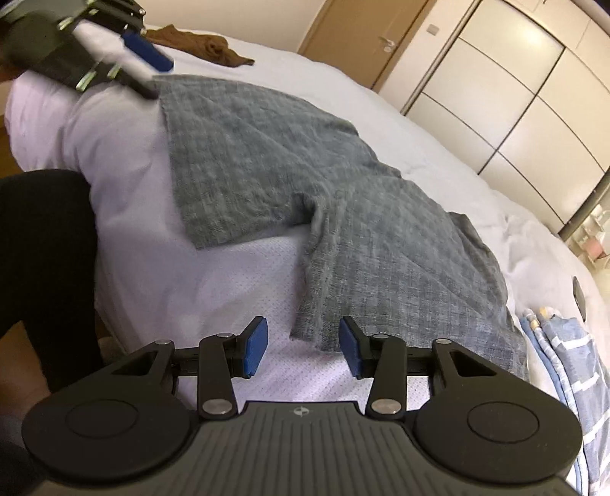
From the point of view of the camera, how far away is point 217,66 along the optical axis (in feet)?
1.337

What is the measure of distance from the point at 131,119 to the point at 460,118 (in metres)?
2.419

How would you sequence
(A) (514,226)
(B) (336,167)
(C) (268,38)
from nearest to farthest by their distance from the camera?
(B) (336,167) < (A) (514,226) < (C) (268,38)

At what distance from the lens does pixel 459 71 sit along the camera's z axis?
1.675m

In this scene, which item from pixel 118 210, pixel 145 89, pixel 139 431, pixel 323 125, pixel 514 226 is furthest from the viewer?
pixel 514 226

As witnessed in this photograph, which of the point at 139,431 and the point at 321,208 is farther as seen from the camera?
the point at 321,208

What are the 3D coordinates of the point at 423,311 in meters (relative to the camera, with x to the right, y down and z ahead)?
(0.084, 0.036, 0.186)

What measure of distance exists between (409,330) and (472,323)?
0.064 m

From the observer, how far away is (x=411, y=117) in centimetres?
209.0

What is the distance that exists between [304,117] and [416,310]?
234 mm

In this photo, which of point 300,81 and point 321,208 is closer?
point 321,208

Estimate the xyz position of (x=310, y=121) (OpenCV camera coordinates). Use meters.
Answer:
(0.007, -0.155, 0.290)

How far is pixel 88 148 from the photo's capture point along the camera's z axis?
0.705 feet

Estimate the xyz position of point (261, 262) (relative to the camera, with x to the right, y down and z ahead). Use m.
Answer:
(-0.026, 0.001, 0.175)

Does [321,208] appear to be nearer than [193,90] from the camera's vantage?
Yes

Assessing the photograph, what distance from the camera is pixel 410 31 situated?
1.677 metres

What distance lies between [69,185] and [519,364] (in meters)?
0.479

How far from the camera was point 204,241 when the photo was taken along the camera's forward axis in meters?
0.174

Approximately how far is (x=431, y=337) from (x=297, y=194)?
0.456ft

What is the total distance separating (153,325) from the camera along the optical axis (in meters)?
0.190

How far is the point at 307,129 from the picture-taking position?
27.5 centimetres

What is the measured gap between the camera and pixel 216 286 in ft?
0.572

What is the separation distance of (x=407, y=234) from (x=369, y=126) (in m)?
0.503
